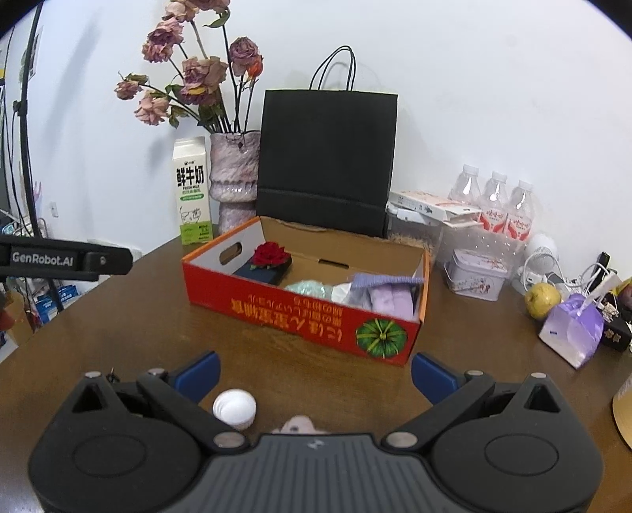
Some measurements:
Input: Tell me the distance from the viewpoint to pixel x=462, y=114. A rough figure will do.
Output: Pixel x=462, y=114 has a depth from the camera of 0.45 metres.
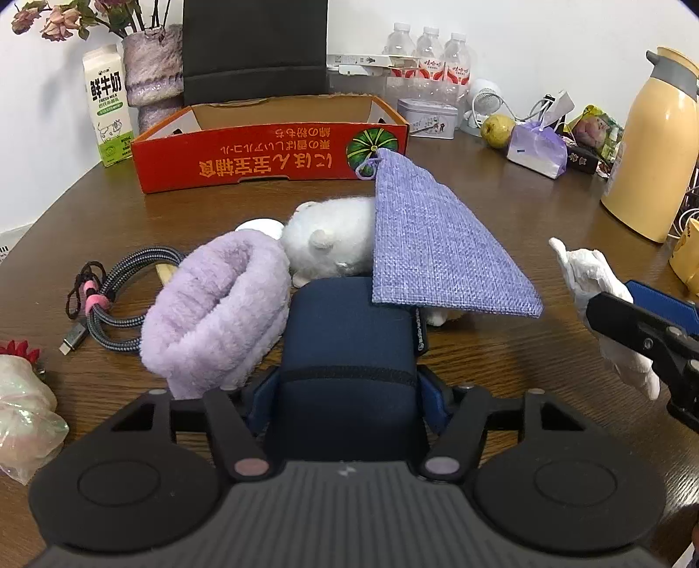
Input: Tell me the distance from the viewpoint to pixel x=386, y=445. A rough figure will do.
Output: Pixel x=386, y=445 has a depth from the camera of 0.11 metres.
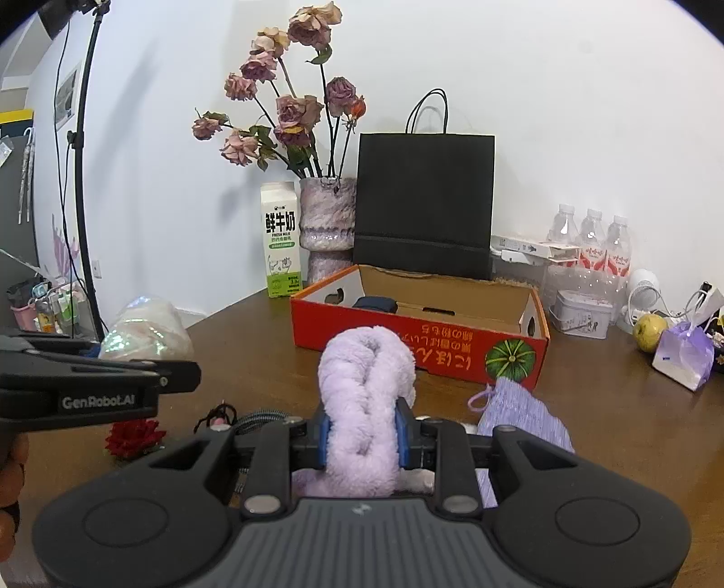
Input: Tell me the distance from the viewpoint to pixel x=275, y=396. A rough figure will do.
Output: Pixel x=275, y=396 has a depth from the camera of 0.35 metres.
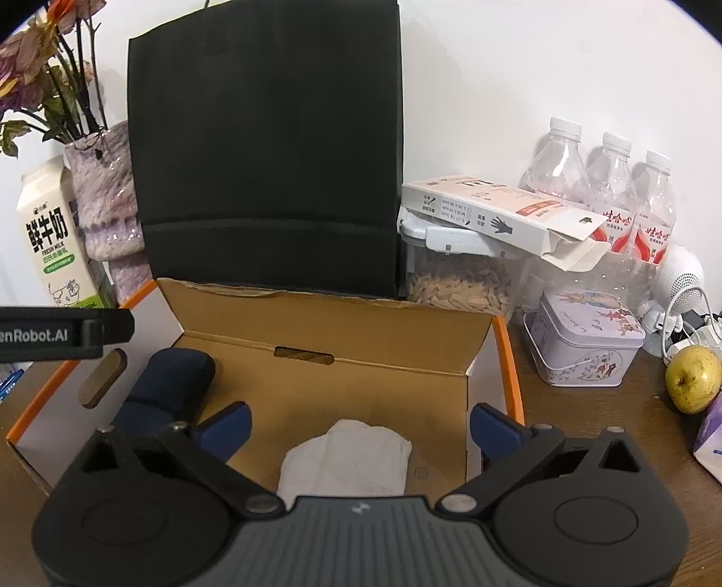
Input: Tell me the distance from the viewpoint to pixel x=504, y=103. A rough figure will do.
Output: Pixel x=504, y=103 has a depth from the camera of 0.25 metres.
